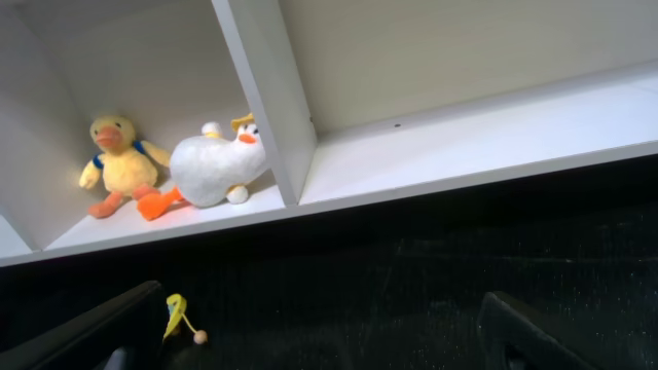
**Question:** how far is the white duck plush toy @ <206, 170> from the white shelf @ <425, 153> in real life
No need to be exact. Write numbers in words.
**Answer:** Twenty-three centimetres

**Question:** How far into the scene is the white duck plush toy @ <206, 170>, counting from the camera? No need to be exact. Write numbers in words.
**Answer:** Thirty-four centimetres

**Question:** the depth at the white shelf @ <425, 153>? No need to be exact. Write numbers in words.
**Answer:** Thirty-five centimetres

